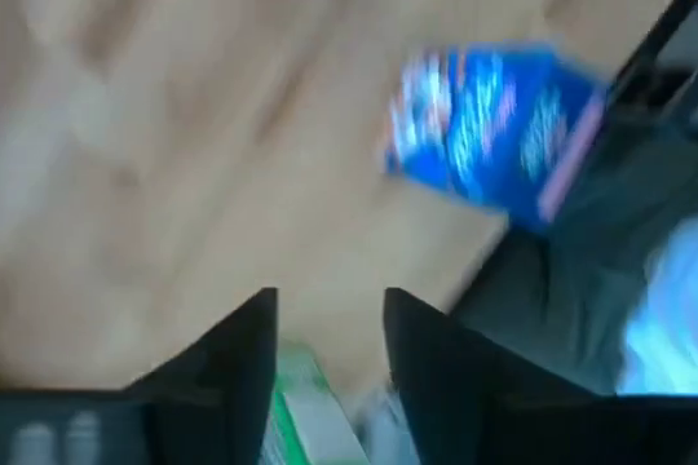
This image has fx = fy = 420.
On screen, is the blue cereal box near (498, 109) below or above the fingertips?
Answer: The blue cereal box near (498, 109) appears above the fingertips in the picture.
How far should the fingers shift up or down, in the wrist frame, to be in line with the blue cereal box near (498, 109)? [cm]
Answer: Target offset 4.5 centimetres up.
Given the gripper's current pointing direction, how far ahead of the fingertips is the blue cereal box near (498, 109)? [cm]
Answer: Looks like 10.4 centimetres.
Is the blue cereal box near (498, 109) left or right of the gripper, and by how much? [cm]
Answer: Roughly 8.1 centimetres right for the blue cereal box near (498, 109).
